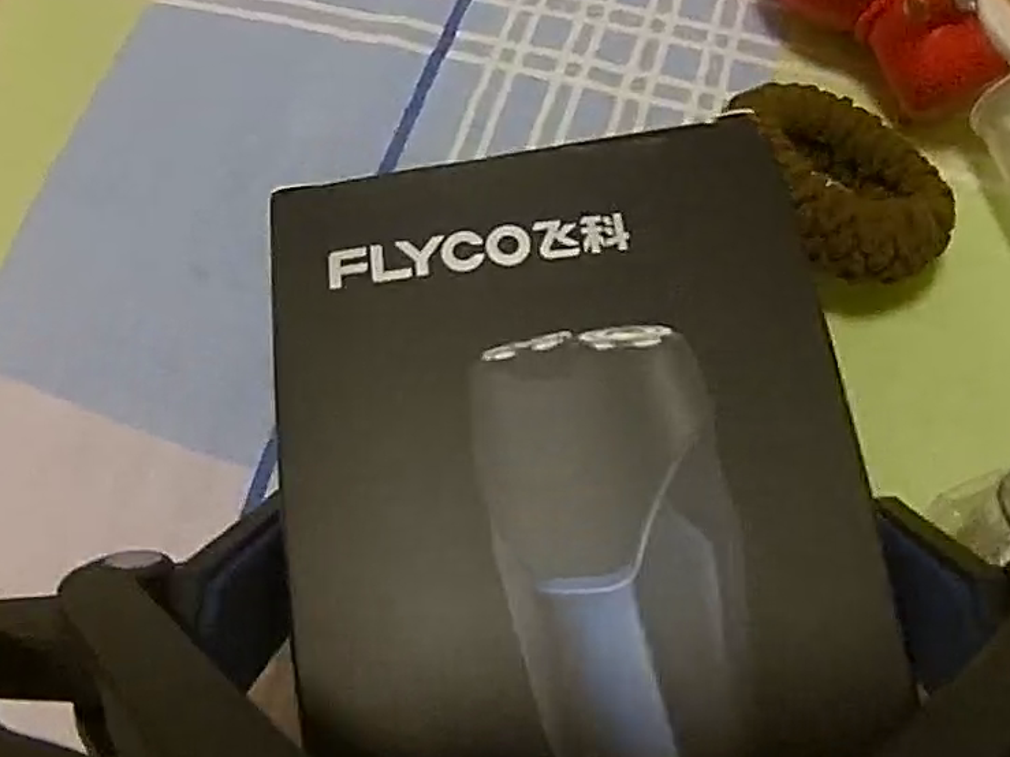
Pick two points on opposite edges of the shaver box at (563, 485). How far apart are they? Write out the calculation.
Actual size ≈ 7.5 cm
Edges: (286, 531), (854, 437)
Apparent size = √((854 − 286)² + (531 − 437)²) = 576 px
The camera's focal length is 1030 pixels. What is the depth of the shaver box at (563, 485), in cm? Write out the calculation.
Distance = focal length × actual size / apparent size = 1030 × 7.5 / 576 = 13.4 cm
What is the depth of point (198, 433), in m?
0.18
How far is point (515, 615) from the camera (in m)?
0.12
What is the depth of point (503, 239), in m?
0.14
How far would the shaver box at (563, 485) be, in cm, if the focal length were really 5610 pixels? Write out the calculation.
Distance = focal length × actual size / apparent size = 5610 × 7.5 / 576 = 73.0 cm
